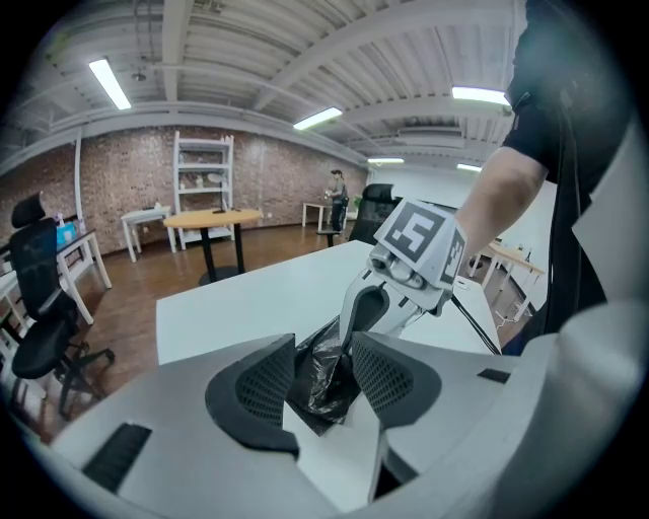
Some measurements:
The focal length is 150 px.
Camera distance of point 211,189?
90in
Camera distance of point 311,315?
11in
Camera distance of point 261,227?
150in
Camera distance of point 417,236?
5in
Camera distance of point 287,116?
116in
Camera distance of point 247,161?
118in
